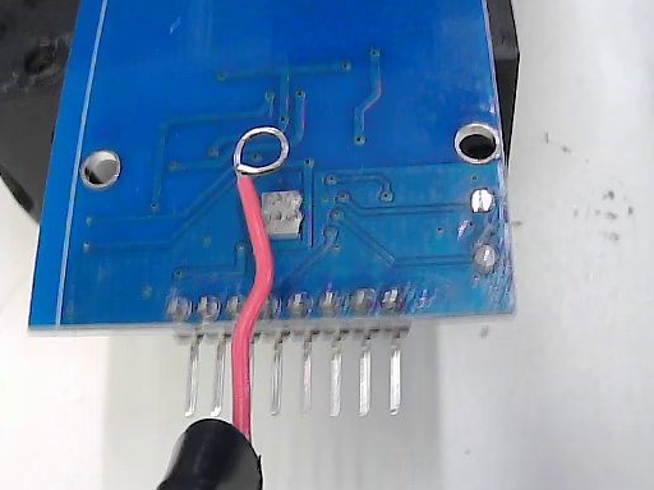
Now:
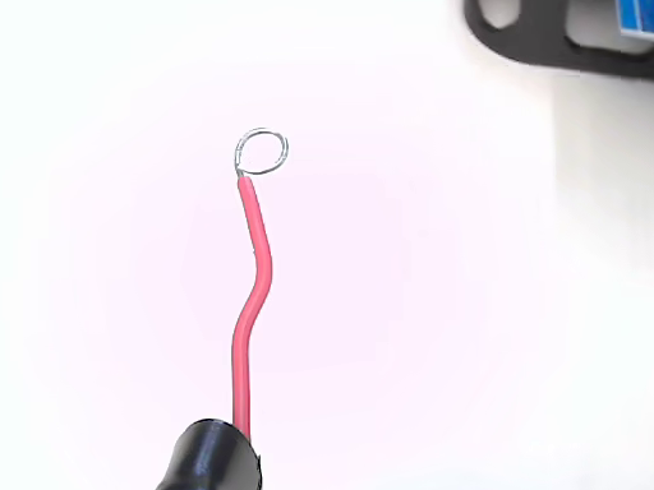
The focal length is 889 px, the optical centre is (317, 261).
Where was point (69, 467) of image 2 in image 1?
out of view
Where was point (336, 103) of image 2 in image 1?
out of view
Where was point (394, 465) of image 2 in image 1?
out of view
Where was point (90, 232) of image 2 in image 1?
out of view
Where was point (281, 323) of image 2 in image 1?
out of view
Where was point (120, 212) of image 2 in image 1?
out of view
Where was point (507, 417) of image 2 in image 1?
out of view
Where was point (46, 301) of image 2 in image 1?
out of view
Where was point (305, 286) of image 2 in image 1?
out of view
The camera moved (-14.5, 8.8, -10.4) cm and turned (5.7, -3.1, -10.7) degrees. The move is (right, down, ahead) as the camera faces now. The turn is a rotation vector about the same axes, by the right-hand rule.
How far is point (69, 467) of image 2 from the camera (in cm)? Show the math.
Same point in image 1: out of view, so can't triangulate
Estimated depth ≈ 29.0 cm
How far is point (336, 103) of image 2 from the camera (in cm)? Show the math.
Same point in image 1: out of view, so can't triangulate
Estimated depth ≈ 35.5 cm
